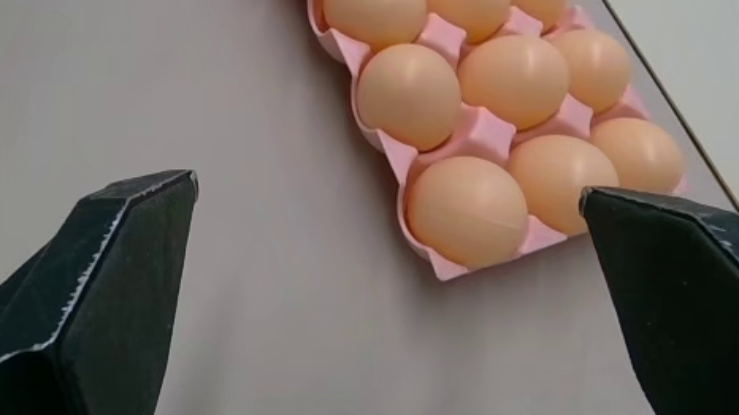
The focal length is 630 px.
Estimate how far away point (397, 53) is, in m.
0.23
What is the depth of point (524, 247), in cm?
22.2
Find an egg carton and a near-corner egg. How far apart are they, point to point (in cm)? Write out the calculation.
Egg carton: pixel (486, 137), depth ≈ 23.4 cm
Near-corner egg: pixel (552, 168), depth ≈ 22.5 cm
Difference in the image plane ≈ 2.5 cm
Depth difference = 23.4 - 22.5 = 0.9 cm
Total distance = sqrt(difference in the image plane^2 + depth difference^2) = sqrt(2.5^2 + 0.9^2) = 2.7 cm
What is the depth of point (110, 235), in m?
0.07
